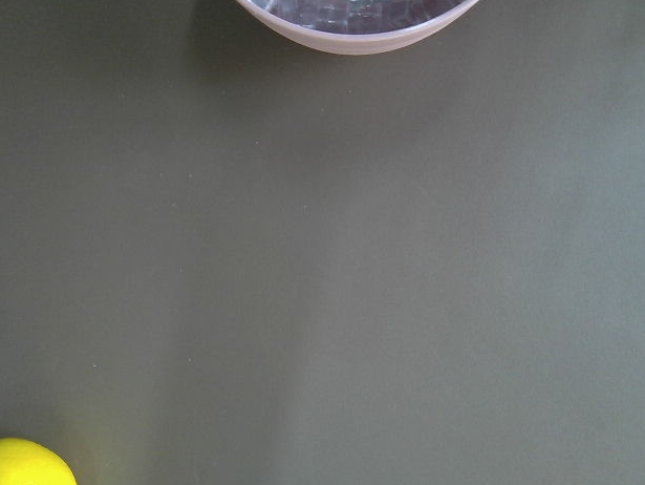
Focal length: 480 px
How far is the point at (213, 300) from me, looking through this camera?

Approximately 351 mm.

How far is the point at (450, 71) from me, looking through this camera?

Approximately 341 mm.

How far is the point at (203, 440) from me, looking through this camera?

Approximately 352 mm.

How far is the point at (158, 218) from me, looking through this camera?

Approximately 352 mm.

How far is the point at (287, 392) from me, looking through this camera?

Approximately 349 mm.

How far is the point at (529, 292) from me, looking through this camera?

Approximately 340 mm.

